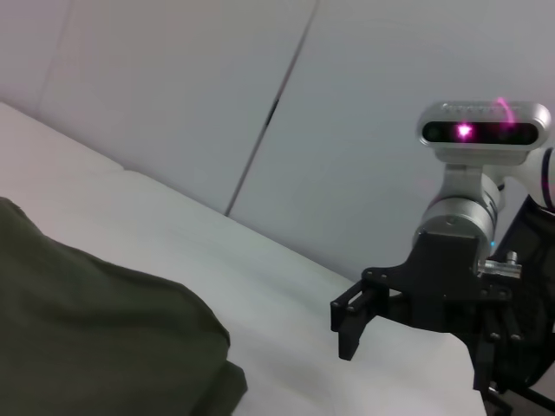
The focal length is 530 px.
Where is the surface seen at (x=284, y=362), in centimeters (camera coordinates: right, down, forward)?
(1.2, 14.0, 48.8)

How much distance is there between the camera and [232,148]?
83.5 cm

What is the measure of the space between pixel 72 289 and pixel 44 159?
0.398 m

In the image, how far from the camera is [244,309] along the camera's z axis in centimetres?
55.8

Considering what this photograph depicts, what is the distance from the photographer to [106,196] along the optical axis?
0.707 metres

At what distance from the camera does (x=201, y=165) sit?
854 mm

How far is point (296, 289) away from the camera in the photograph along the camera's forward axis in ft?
2.221

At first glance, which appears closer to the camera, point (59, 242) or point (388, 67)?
point (59, 242)

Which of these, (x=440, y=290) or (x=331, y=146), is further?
(x=331, y=146)

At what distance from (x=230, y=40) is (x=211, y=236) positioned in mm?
306

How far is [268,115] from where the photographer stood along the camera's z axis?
2.663ft

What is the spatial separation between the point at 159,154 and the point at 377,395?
537 mm

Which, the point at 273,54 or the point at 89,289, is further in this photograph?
the point at 273,54

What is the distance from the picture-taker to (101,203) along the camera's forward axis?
0.677 meters

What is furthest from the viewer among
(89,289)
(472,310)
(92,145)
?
(92,145)

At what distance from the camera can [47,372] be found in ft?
1.120

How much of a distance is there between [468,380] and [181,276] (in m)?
0.361

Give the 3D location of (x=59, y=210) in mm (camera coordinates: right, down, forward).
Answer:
(-240, -1, 600)

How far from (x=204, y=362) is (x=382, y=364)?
248 mm

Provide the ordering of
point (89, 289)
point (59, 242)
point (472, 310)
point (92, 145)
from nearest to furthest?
1. point (472, 310)
2. point (89, 289)
3. point (59, 242)
4. point (92, 145)

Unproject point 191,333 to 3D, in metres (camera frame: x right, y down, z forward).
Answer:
(-0.065, 0.098, 0.425)

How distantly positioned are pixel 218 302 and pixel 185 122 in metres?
0.393

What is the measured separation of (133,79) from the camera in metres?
0.864
